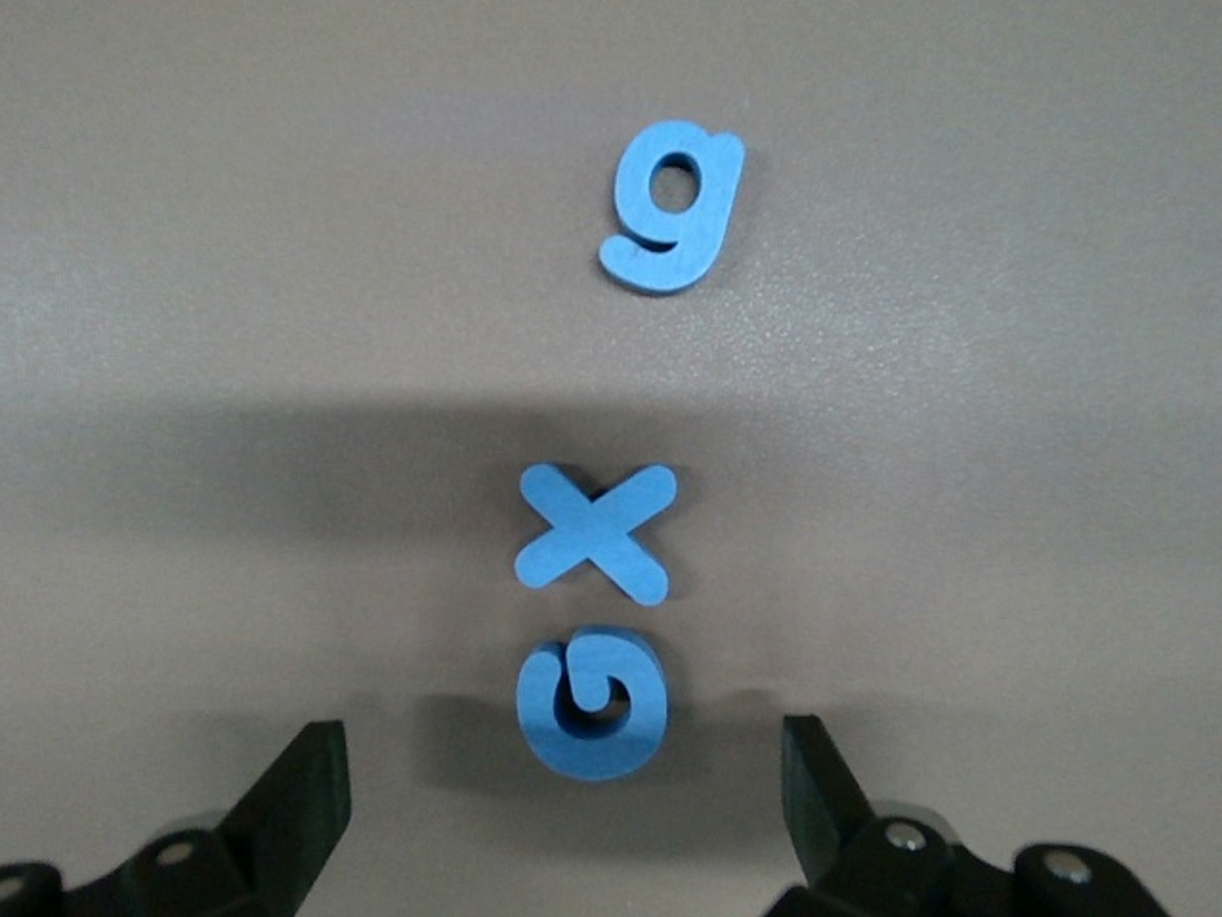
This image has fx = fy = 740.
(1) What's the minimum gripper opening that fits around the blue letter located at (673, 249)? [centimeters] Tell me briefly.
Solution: Looks like 2.2 centimetres.
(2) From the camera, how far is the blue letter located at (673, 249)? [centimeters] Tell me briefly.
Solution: About 14.3 centimetres from the camera.
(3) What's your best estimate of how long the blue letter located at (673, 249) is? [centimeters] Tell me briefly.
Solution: around 3.3 centimetres
